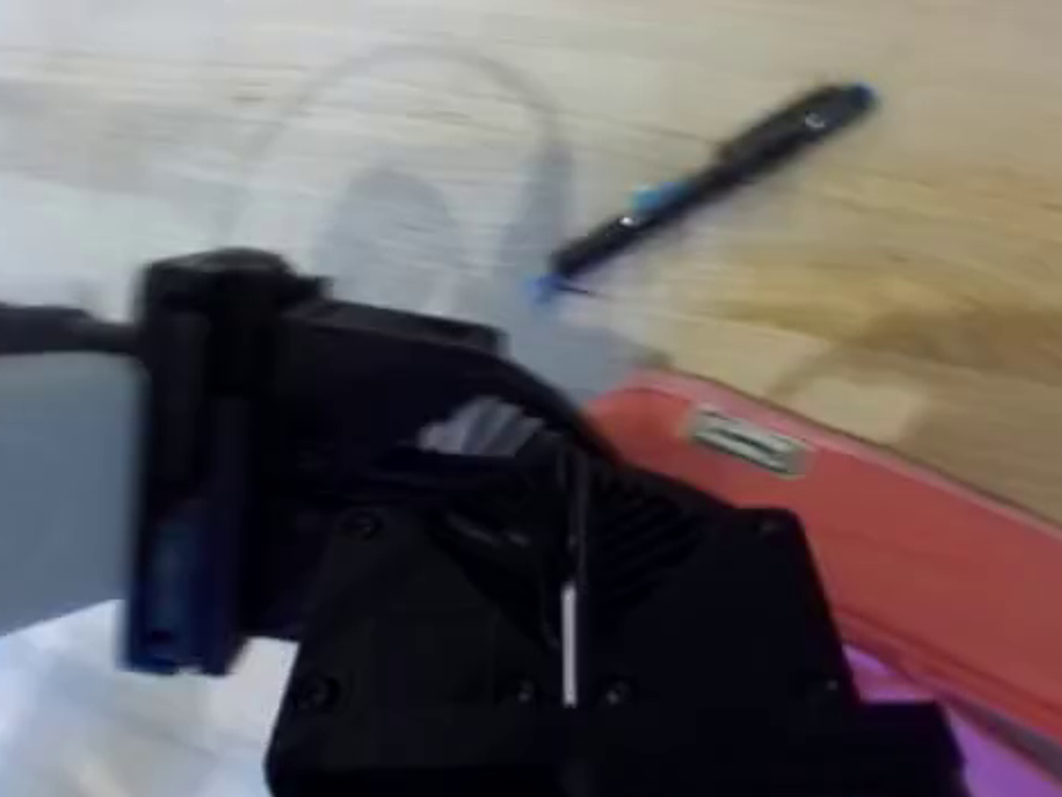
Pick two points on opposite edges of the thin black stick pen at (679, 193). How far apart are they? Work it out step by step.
Physical size ≈ 12.6 cm
Edges: (551, 268), (866, 87)
Size in pixels = √((866 - 551)² + (268 - 87)²) = 363 px
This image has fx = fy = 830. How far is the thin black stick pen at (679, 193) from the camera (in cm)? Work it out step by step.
Depth = focal length · physical size / size in pixels = 830 · 12.6 / 363 = 28.8 cm
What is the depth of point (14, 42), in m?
0.428
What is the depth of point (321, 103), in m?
0.365
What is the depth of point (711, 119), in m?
0.309
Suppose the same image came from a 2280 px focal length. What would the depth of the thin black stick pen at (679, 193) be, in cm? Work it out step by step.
Depth = focal length · physical size / size in pixels = 2280 · 12.6 / 363 = 79.1 cm
